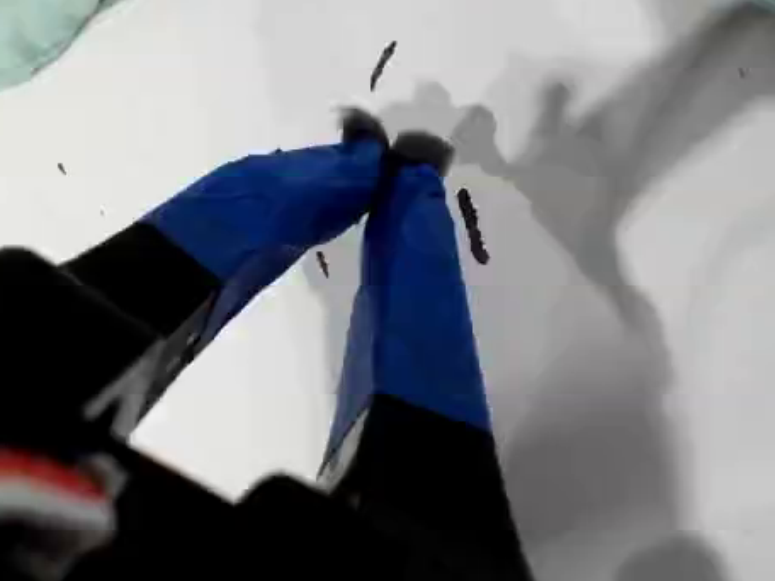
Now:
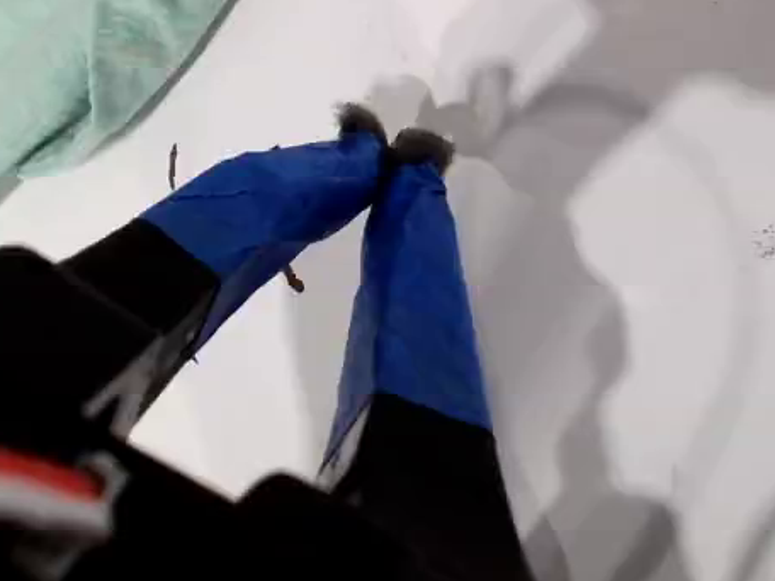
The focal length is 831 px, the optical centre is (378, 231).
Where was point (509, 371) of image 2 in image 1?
[666, 454]
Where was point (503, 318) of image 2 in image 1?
[687, 401]
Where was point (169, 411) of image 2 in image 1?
[247, 312]
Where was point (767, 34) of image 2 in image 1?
out of view
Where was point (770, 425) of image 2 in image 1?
out of view
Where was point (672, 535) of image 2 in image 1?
out of view
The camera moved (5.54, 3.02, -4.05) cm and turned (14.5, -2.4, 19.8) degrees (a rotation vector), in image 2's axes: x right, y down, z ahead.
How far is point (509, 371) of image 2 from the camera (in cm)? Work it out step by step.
Same point in image 1: (666, 454)
Lens distortion: small
Corrected for the turn = (666, 454) rotated by (-14.5, 2.4, -19.8) degrees = (838, 567)
Parallax in x = 838 - 509 = 329 px
Pixels from centre = 838 - 378 = 460 px
Depth = (focal length * move right - pixels from centre * move ahead) / parallax = (831 * 5.54 - 460 * (-4.05)) / 329 = (4603.74 - (-1863)) / 329 = 6466.74 / 329 = 19.7 cm
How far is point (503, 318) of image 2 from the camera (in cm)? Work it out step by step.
Same point in image 1: (687, 401)
Lens distortion: small
Corrected for the turn = (687, 401) rotated by (-14.5, 2.4, -19.8) degrees = (832, 501)
Parallax in x = 832 - 503 = 329 px
Pixels from centre = 832 - 378 = 454 px
Depth = (focal length * move right - pixels from centre * move ahead) / parallax = (831 * 5.54 - 454 * (-4.05)) / 329 = (4603.74 - (-1838.7)) / 329 = 6442.44 / 329 = 19.6 cm
